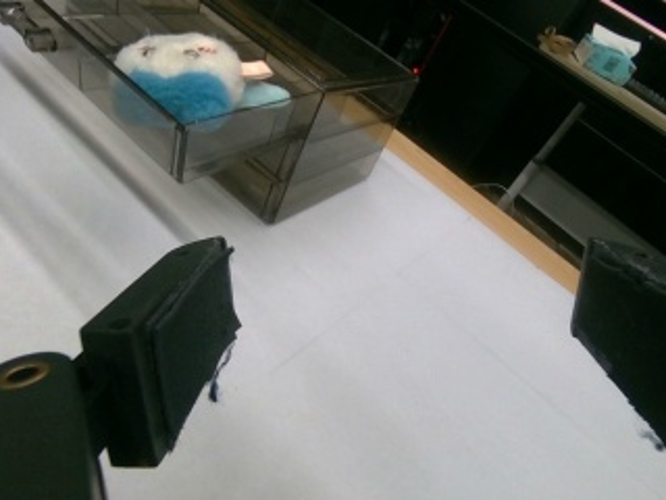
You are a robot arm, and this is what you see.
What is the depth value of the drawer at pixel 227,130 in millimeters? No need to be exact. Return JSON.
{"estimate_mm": 223}
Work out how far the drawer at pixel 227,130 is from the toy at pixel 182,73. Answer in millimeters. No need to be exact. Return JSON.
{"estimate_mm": 34}
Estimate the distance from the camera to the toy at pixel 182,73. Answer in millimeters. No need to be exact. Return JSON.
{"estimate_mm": 222}
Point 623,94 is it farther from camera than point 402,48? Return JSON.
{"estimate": false}
